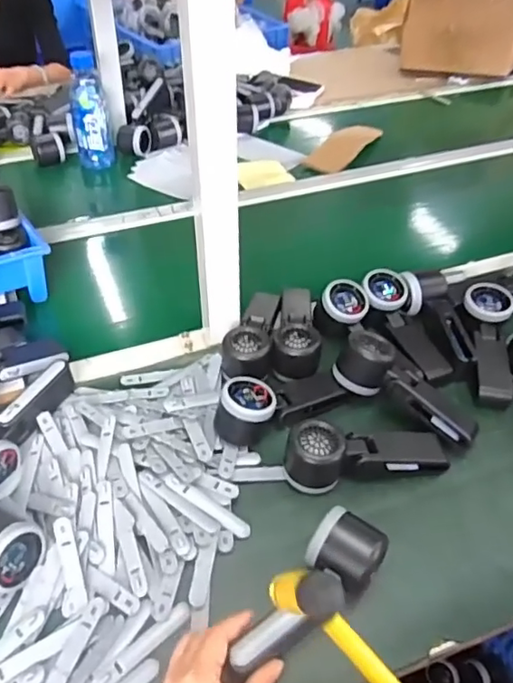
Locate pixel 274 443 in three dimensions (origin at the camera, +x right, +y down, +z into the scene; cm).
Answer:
(1.9, 11.0, 59.7)

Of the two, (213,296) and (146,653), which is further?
(213,296)

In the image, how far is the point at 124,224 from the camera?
0.969 m

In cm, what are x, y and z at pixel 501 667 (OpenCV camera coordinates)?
(44.5, 59.4, 103.6)

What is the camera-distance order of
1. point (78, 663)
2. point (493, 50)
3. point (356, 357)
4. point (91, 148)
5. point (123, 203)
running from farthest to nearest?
point (493, 50) > point (123, 203) > point (91, 148) > point (356, 357) > point (78, 663)

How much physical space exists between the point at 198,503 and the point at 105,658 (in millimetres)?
152

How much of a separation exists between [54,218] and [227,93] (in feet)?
2.436

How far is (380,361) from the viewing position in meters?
0.622

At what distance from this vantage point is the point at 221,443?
23.20 inches

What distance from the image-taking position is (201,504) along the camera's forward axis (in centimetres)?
53.3

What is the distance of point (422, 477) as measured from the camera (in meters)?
0.584

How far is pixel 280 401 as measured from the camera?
0.615 m

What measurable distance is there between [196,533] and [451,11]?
4.894ft

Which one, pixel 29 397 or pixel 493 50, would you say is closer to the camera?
pixel 29 397

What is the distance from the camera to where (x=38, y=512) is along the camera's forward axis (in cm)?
52.4

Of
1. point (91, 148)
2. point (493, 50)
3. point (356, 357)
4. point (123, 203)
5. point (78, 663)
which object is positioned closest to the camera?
point (78, 663)

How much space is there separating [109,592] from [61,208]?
0.874 metres

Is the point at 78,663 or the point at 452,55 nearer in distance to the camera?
the point at 78,663

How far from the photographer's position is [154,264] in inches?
46.32

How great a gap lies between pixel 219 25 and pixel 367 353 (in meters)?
0.352

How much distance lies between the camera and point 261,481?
0.567 m

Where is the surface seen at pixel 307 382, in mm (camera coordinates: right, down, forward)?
(59, 48, 657)

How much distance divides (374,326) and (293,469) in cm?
25.2
